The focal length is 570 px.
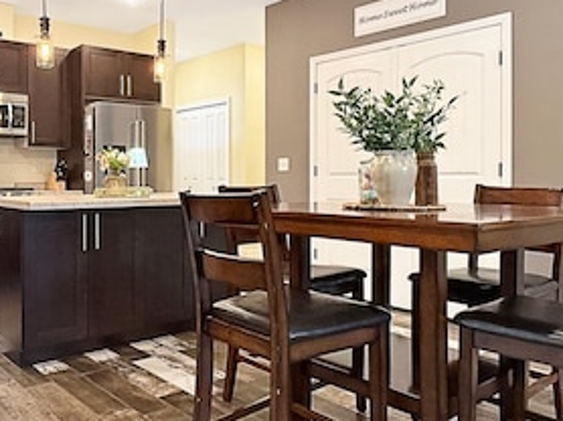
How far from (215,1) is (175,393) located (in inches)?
159

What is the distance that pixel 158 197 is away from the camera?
11.6ft

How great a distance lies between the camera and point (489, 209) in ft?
7.51

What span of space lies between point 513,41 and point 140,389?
3.30 meters

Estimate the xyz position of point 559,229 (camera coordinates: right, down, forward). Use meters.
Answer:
(0.78, 0.06, 1.85)

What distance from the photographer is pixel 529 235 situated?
1.73 metres

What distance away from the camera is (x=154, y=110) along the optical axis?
569 centimetres

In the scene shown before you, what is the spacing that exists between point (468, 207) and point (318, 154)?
9.07ft

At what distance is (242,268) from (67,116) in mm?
4408

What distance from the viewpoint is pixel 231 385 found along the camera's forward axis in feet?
8.58

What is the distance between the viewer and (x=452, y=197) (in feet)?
15.0

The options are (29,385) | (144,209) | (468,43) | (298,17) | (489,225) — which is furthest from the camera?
(298,17)

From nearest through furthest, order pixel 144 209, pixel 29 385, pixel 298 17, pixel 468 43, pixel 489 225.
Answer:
pixel 489 225
pixel 29 385
pixel 144 209
pixel 468 43
pixel 298 17

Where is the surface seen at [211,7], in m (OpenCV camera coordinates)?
(-0.74, -2.02, 5.64)

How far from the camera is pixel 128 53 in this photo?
217 inches

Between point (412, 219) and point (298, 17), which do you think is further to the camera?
point (298, 17)

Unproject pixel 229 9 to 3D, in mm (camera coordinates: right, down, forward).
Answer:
(-571, -2033, 5767)

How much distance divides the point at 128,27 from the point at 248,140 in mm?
2236

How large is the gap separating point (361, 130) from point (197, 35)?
16.8ft

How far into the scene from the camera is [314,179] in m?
5.24

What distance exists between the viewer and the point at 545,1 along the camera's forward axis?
4.03 meters

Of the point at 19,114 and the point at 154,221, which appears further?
the point at 19,114

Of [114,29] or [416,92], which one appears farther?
[114,29]
